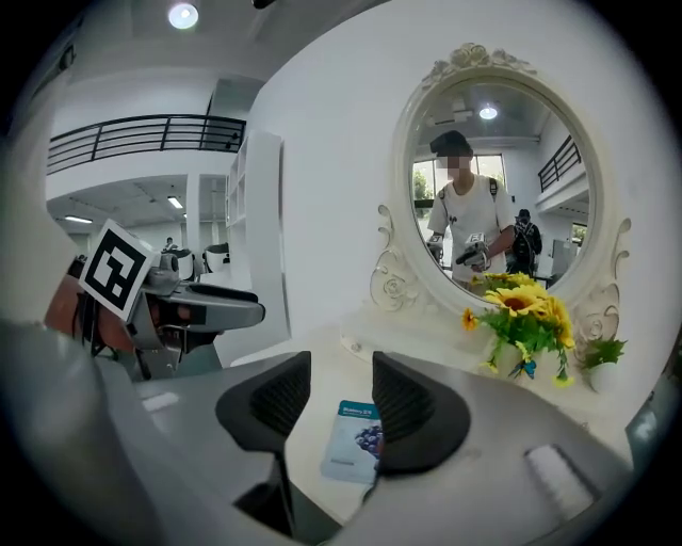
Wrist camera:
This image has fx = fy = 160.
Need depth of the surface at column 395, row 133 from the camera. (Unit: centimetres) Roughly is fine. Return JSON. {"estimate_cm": 34}
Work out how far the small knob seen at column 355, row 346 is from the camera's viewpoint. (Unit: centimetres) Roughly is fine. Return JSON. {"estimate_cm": 40}
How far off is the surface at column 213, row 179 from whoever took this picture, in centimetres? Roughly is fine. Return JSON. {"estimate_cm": 251}
